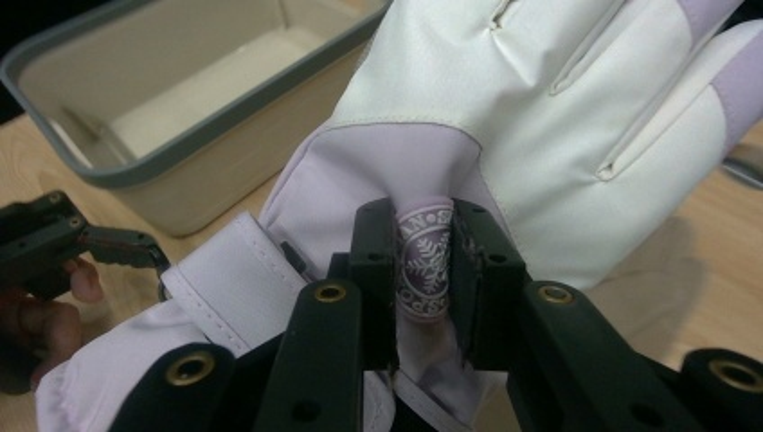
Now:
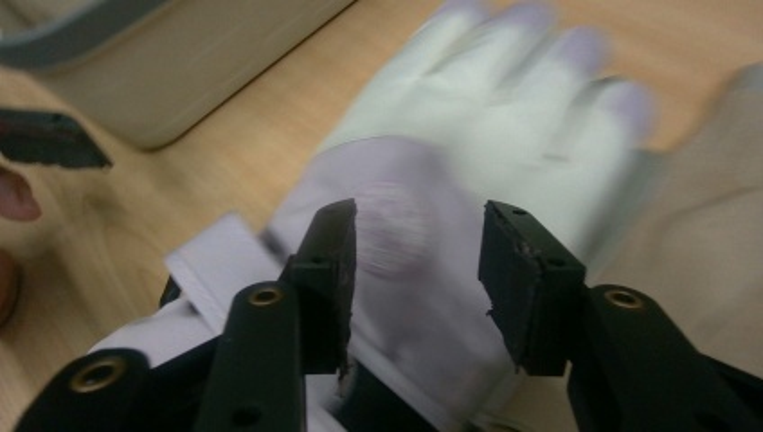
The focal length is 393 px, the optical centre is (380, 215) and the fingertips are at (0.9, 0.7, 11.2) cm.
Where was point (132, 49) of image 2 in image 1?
[183, 171]
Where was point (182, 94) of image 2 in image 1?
[212, 196]
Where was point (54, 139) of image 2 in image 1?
[137, 251]
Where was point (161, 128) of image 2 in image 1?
[192, 222]
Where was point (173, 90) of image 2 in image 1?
[206, 194]
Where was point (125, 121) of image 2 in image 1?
[167, 219]
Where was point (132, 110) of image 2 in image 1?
[174, 211]
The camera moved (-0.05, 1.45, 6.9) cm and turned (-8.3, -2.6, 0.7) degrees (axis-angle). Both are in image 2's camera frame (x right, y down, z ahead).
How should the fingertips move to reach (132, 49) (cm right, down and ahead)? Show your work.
Same point in image 1: (183, 171)
Lens distortion: small
Corrected for the turn = (183, 171) rotated by (8.3, 2.6, -0.7) degrees = (199, 116)
Disparity in x = 199 - 132 = 67 px
Pixels from centre = 199 - 380 = -181 px
Depth = (focal length · move right - pixels from centre · move ahead) / disparity = (393 · (-0.05) - (-181) · 6.9) / 67 = (-19.65 - (-1248.9)) / 67 = 1229.25 / 67 = 18.3 cm
Right of the camera ≈ -11.7 cm
Down from the camera ≈ -7.9 cm
Offset = (right, down, depth) - fingertips = (-11.7, -7.9, 18.3) - (0.9, 0.7, 11.2) = (-12.6, -8.6, 7.1) cm
Would the fingertips close on that exact spot? no
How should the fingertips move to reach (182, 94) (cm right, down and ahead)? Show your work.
Same point in image 1: (212, 196)
Lens distortion: small
Corrected for the turn = (212, 196) rotated by (8.3, 2.6, -0.7) degrees = (229, 141)
Disparity in x = 229 - 182 = 47 px
Pixels from centre = 229 - 380 = -151 px
Depth = (focal length · move right - pixels from centre · move ahead) / disparity = (393 · (-0.05) - (-151) · 6.9) / 47 = (-19.65 - (-1041.9)) / 47 = 1022.25 / 47 = 21.8 cm
Right of the camera ≈ -11.2 cm
Down from the camera ≈ -6.8 cm
Offset = (right, down, depth) - fingertips = (-11.2, -6.8, 21.8) - (0.9, 0.7, 11.2) = (-12.1, -7.5, 10.6) cm
Would the fingertips close on that exact spot? no
